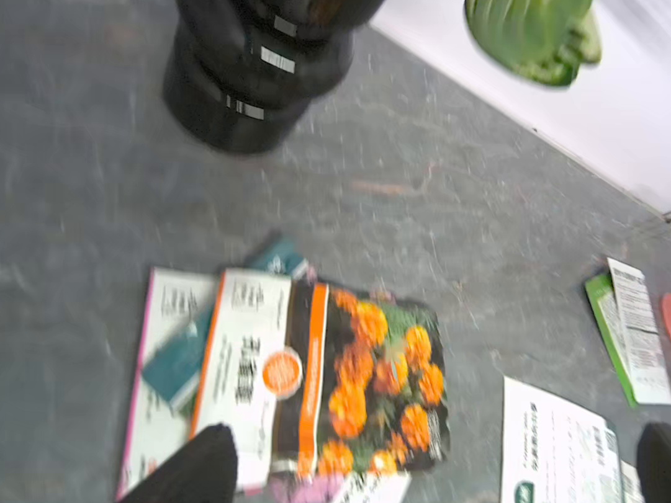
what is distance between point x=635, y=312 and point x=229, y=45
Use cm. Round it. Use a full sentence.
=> A straight line from point x=635, y=312 to point x=229, y=45 would be 57 cm long.
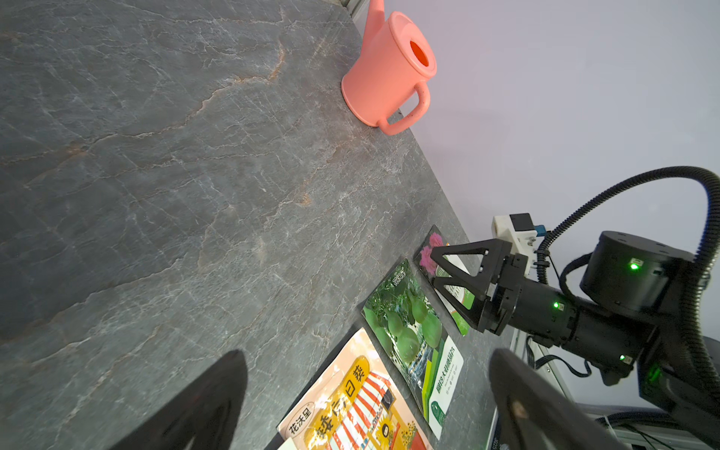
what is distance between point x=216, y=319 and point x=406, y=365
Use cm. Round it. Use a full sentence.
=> A straight line from point x=216, y=319 to point x=406, y=365 would be 22 cm long.
